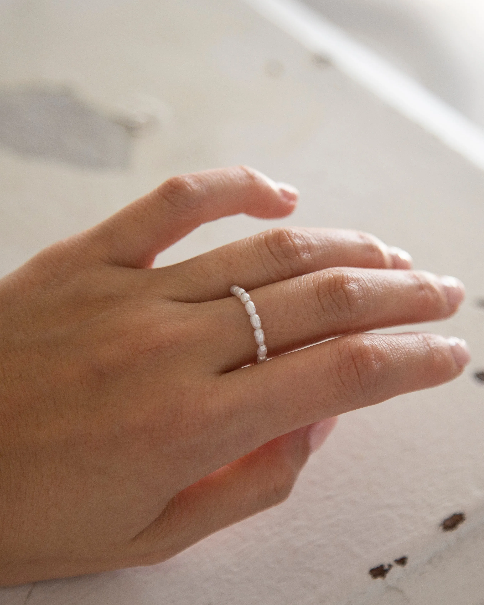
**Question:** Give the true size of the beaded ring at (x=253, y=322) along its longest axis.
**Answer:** 19 millimetres

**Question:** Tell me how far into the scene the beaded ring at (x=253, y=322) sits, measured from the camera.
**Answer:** 184 millimetres

